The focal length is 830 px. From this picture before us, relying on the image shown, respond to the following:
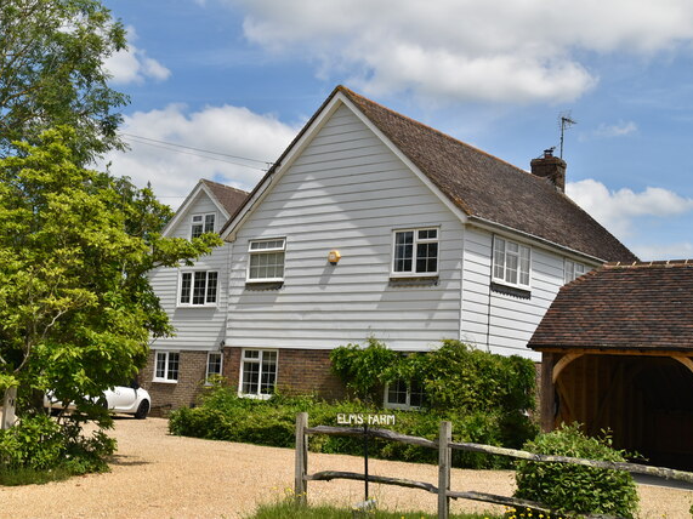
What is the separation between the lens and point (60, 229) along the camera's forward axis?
556 inches

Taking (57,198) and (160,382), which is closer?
(57,198)

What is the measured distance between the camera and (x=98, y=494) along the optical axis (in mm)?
12359

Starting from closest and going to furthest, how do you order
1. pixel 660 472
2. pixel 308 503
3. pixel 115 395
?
1. pixel 660 472
2. pixel 308 503
3. pixel 115 395

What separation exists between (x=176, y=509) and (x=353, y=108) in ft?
46.6

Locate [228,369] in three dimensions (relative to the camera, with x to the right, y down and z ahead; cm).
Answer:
(-354, 330, 2493)

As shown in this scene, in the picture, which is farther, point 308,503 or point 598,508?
point 308,503

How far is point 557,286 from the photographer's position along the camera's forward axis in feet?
80.4

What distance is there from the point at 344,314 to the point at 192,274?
12535 millimetres

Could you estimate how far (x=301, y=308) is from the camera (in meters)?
23.5

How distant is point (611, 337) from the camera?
17068 millimetres

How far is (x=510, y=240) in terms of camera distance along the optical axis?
22373 mm

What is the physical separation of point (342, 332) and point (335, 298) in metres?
0.99

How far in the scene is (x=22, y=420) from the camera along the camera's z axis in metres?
13.6

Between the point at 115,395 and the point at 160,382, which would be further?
the point at 160,382

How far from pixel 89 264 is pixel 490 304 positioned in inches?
422

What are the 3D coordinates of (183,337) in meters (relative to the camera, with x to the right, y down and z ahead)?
(-6.48, 3.12, 32.99)

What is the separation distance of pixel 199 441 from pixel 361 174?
833 cm

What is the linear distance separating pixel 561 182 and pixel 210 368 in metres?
15.7

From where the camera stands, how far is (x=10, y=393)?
1385 cm

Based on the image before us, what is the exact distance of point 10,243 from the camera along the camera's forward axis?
1471 centimetres

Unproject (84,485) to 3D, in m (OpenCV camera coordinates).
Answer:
(-4.14, 3.57, 13.07)

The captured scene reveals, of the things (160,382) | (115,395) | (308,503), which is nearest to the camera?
(308,503)
